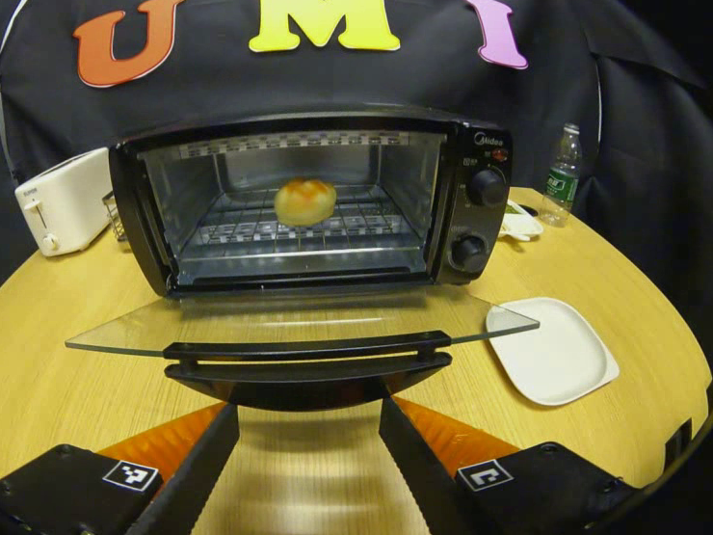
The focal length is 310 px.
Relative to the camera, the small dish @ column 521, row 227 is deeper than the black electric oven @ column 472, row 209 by 17cm.
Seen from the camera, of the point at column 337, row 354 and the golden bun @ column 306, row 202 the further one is the golden bun @ column 306, row 202.
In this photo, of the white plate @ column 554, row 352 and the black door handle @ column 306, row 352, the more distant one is the white plate.
